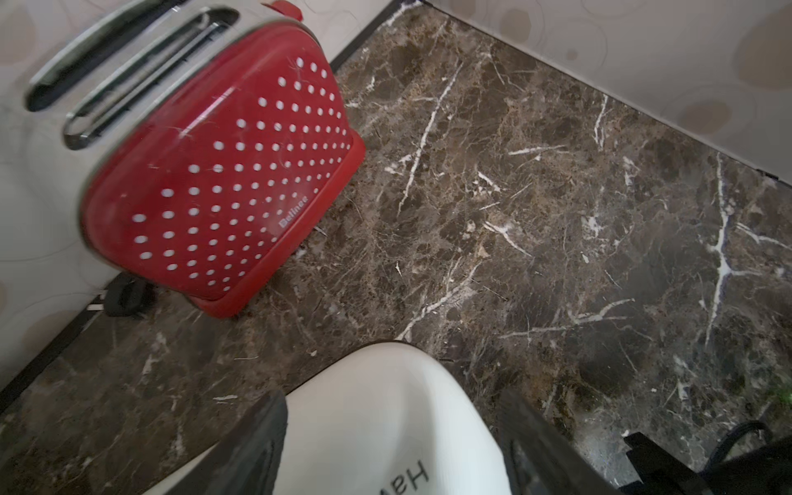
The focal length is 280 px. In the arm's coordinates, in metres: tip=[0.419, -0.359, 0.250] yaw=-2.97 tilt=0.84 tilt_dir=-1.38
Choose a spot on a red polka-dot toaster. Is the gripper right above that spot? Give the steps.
Red polka-dot toaster: pixel (213, 126)
Where the gripper would land: (398, 375)
Error right in the picture ≈ -0.133 m
Error up in the picture ≈ 0.163 m
Picture right, in the arm's axes = (cos(yaw), sin(yaw)) = (cos(-2.97), sin(-2.97)) = (-0.985, -0.171)
Picture up, in the arm's axes = (-sin(yaw), cos(yaw)) = (0.171, -0.985)
Move = error right × picture right + error up × picture up = -0.133 × (-0.985, -0.171) + 0.163 × (0.171, -0.985) = (0.159, -0.138) m
Goal = tip + move = (0.419, -0.359) + (0.159, -0.138) = (0.578, -0.497) m
Length of the move = √(0.159² + (-0.138)²) = 0.211 m
Lined up (within 0.02 m)? 0.211 ≥ 0.02, so no
